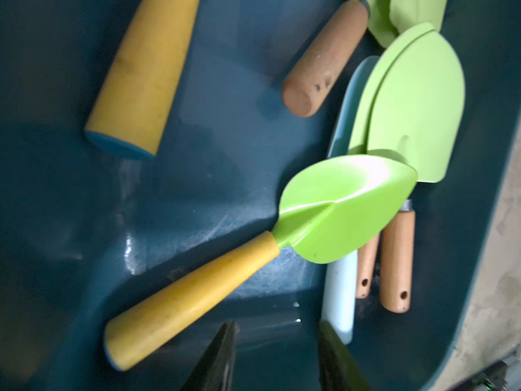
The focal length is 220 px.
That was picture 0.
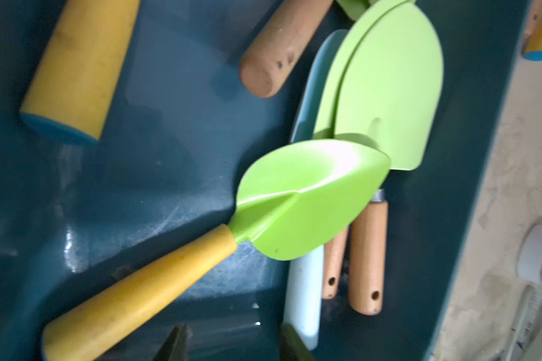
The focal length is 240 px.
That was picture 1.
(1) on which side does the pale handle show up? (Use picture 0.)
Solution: left
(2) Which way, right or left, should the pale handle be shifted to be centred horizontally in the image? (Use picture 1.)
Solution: right
